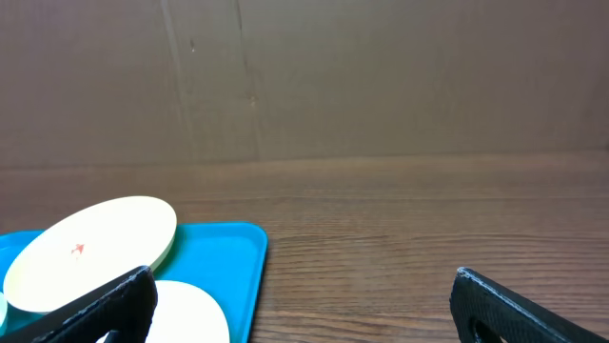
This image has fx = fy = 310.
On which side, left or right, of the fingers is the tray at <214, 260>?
left

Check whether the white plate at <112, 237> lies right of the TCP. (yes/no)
no

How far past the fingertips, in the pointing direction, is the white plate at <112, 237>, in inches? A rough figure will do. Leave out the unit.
10

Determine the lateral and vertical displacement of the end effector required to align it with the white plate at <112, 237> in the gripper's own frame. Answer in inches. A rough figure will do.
left by 10, then down by 7

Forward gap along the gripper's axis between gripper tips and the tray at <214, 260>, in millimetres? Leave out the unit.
223

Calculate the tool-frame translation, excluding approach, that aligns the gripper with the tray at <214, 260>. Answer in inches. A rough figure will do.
left by 4, then down by 7

